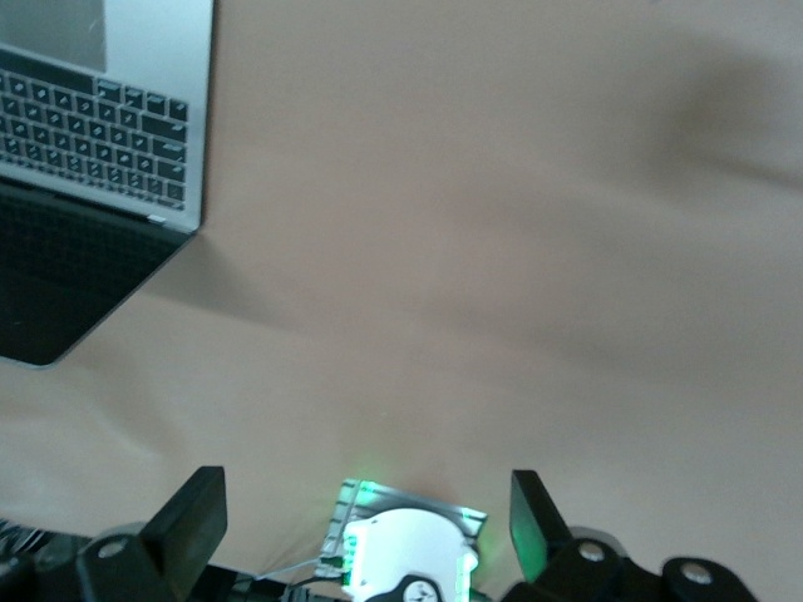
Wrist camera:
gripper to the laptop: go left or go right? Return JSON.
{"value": "left"}
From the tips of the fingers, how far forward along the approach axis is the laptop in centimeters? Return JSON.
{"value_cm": 27.3}
